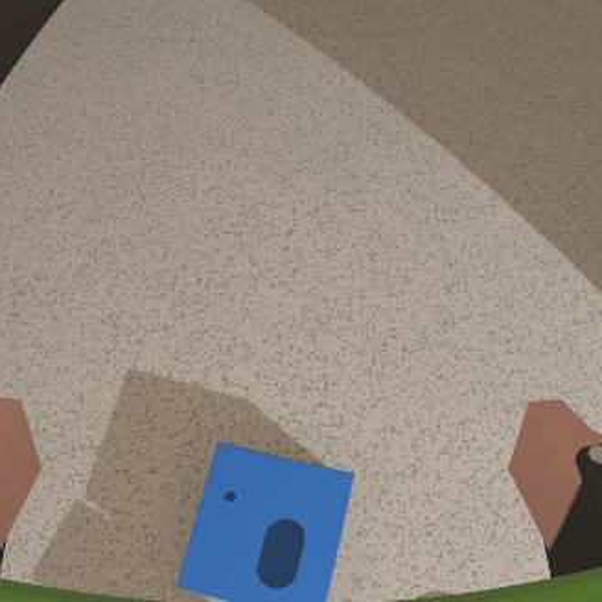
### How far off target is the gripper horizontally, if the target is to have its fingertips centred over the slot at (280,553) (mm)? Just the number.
21

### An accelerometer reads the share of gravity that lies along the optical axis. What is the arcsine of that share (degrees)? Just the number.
62

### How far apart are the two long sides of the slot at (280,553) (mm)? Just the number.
19

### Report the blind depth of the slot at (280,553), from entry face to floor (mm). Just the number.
25

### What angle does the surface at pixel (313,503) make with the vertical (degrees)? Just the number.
90

